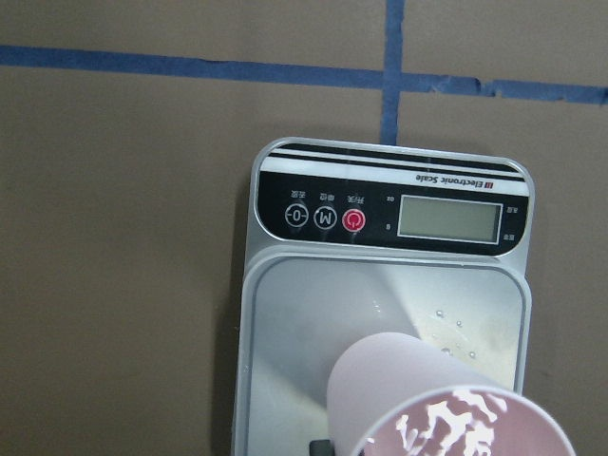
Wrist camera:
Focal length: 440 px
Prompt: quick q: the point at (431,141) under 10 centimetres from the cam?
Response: no

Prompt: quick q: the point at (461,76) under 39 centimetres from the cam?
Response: yes

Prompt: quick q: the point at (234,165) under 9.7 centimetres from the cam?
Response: no

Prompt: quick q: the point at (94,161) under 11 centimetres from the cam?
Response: no

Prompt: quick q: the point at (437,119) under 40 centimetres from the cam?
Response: yes

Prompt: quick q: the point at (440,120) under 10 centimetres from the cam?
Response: no

